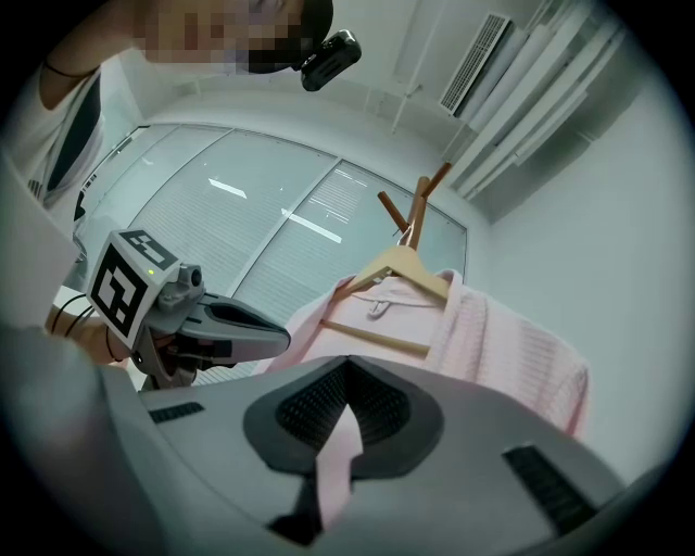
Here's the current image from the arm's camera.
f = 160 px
Question: Depth-wise, the point at (x=298, y=415) or the point at (x=333, y=409): which comes first?
Answer: the point at (x=298, y=415)

Question: From where this photo was taken, how far away is the point at (x=301, y=394)?
Answer: 0.064 metres

Question: How far are the point at (x=298, y=415) and the point at (x=285, y=401) from each other?
Answer: 0.017 metres

Question: The point at (x=285, y=400) closer than 0.03 metres to the lens?
Answer: no

Question: What is the depth value of the point at (x=285, y=401)?
Answer: 0.055 metres

